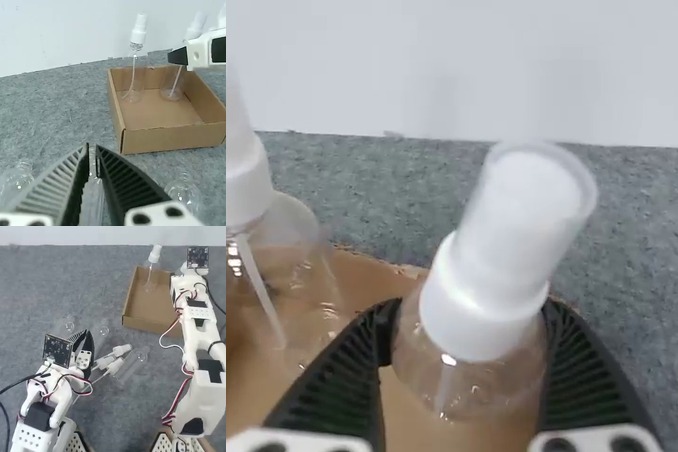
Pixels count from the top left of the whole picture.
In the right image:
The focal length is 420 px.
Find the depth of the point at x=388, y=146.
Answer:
37.4 cm
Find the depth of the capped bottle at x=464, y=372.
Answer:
10.6 cm
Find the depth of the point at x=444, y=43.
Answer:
30.9 cm
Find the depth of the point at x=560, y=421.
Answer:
8.3 cm
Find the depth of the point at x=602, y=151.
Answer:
35.1 cm
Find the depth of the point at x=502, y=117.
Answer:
35.7 cm
